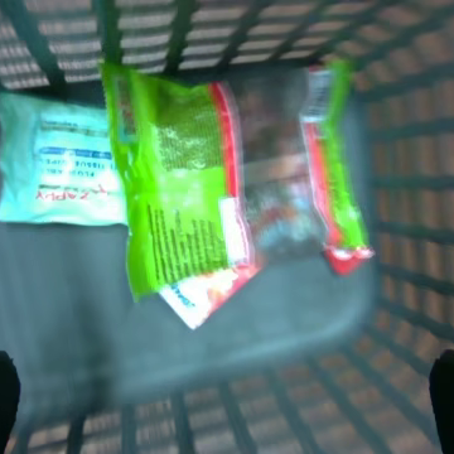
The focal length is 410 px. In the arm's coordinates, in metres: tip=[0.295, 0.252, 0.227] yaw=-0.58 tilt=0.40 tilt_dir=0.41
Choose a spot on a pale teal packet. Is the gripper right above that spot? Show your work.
Pale teal packet: pixel (61, 188)
Going straight down, the gripper lands at: (167, 249)
Offset right in the picture ~ -0.063 m
Offset up in the picture ~ 0.036 m
Picture right, in the arm's axes = (cos(yaw), sin(yaw)) = (cos(-0.58), sin(-0.58)) = (0.836, -0.548)
Picture up, in the arm's axes = (-sin(yaw), cos(yaw)) = (0.548, 0.836)
Move = offset right * picture right + offset up * picture up = -0.063 * (0.836, -0.548) + 0.036 * (0.548, 0.836) = (-0.033, 0.065) m
New position = tip + move = (0.295, 0.252) + (-0.033, 0.065) = (0.262, 0.317) m
Distance to move = sqrt((-0.033)**2 + 0.065**2) = 0.073 m
Lined up (within 0.02 m)? 0.073 >= 0.02, so no
